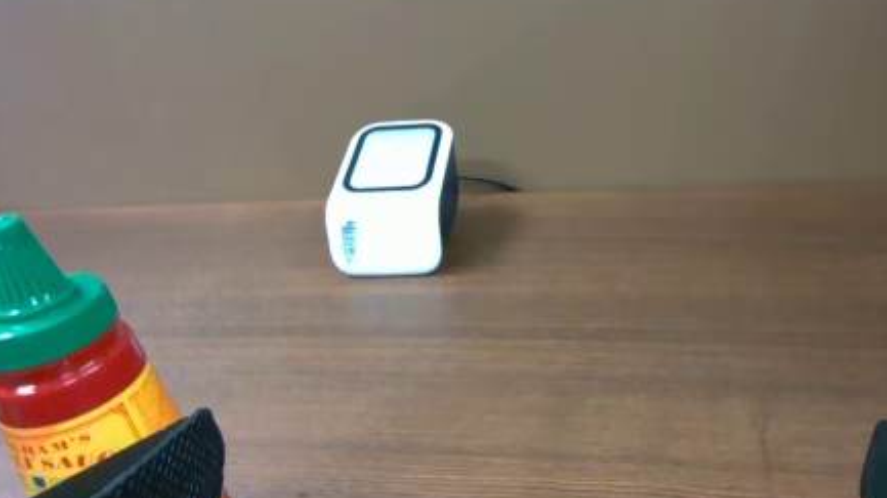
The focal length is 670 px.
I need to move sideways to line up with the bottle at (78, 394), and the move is 15.1 centimetres to the left.
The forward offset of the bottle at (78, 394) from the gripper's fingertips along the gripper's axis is 9.6 centimetres.
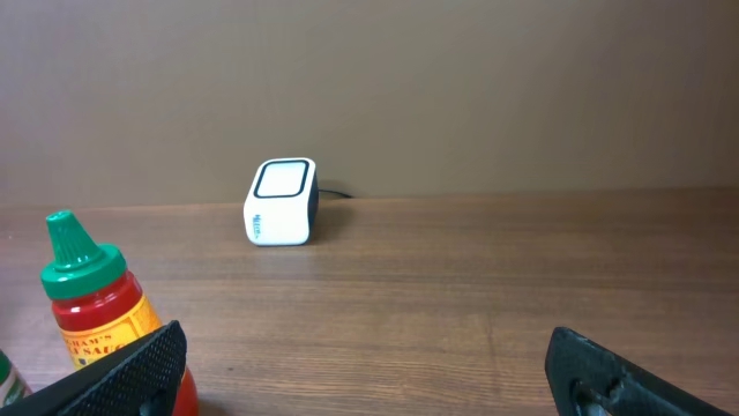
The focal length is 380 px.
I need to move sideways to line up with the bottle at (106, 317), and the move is 14.8 centimetres to the left.
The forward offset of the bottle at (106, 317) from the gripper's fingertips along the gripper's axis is 9.3 centimetres.
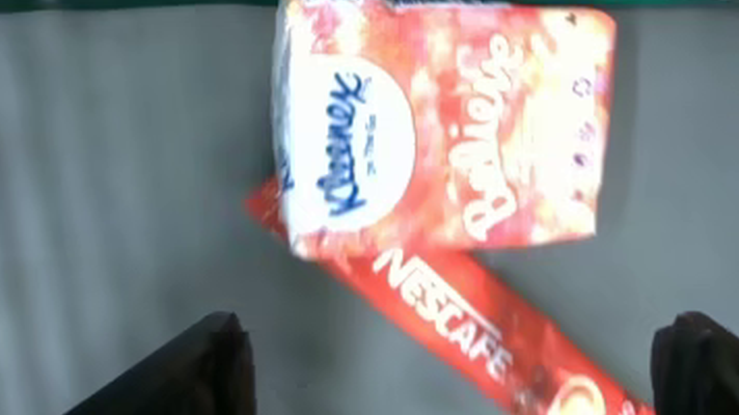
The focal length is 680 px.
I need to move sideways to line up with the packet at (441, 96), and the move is 0.4 centimetres to the left.
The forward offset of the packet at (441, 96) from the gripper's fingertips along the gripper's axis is 5.7 centimetres.
